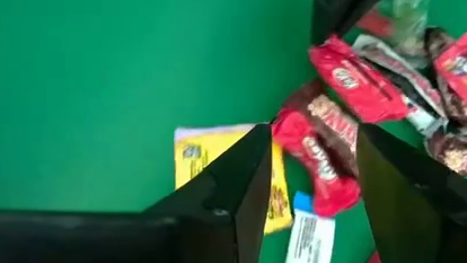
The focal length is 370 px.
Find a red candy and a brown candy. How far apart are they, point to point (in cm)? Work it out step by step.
Red candy: at (294, 136), depth ≈ 25.7 cm
Brown candy: at (335, 124), depth ≈ 26.0 cm
Offset across the image ≈ 3.0 cm
Depth offset = 26.0 - 25.7 = 0.3 cm
Distance = sqrt(offset across the image^2 + depth offset^2) = sqrt(3.0^2 + 0.3^2) = 3.0 cm
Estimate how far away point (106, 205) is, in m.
0.233
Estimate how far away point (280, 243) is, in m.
0.248
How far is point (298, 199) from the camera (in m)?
0.255
